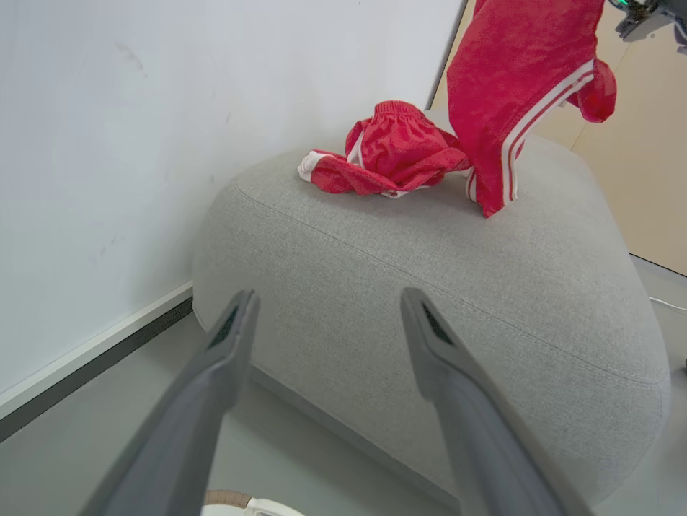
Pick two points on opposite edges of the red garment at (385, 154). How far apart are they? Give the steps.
Physical size ≈ 14.3 cm
Endpoints: (321, 188), (438, 128)
Size in pixels = √((438 - 321)² + (188 - 128)²) = 131 px
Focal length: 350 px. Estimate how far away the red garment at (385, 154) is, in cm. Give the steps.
Distance from the camera = focal length × physical size / size in pixels = 350 × 14.3 / 131 = 38.2 cm
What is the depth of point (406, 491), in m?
0.492
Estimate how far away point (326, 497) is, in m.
0.463
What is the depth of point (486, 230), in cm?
39.4
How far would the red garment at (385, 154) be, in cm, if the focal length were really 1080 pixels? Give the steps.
Distance from the camera = focal length × physical size / size in pixels = 1080 × 14.3 / 131 = 117.9 cm
